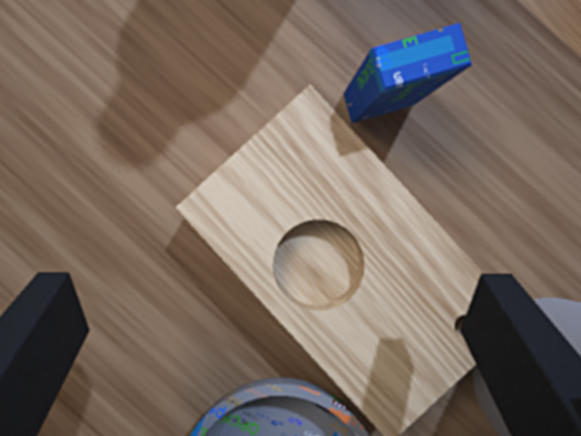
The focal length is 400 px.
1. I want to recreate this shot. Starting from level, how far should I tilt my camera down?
87 deg.
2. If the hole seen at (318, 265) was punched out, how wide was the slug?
34 millimetres.
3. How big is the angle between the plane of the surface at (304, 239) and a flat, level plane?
0 deg.
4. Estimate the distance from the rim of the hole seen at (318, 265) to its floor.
10 millimetres.
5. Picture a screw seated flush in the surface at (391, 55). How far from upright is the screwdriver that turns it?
0 deg.
